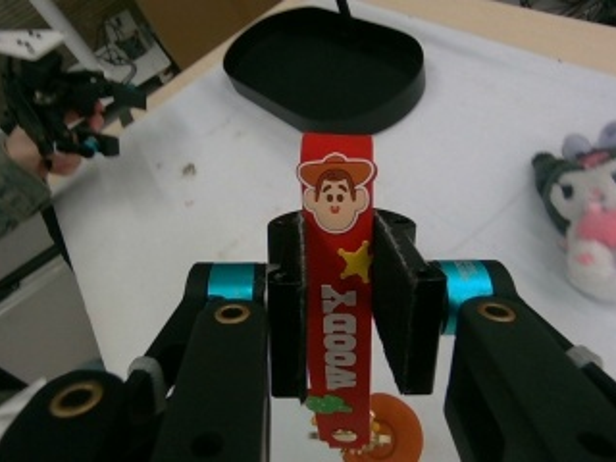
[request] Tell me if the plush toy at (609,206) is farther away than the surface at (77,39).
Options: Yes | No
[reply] No
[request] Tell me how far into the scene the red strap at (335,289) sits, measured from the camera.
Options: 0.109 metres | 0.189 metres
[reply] 0.109 metres
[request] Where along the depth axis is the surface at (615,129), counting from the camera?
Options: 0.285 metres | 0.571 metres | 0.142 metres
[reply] 0.285 metres
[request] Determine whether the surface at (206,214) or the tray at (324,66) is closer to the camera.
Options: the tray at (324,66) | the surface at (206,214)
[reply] the surface at (206,214)
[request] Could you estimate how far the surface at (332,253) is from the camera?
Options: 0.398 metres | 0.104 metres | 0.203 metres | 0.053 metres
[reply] 0.104 metres
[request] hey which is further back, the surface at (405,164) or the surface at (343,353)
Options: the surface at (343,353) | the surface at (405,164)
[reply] the surface at (405,164)
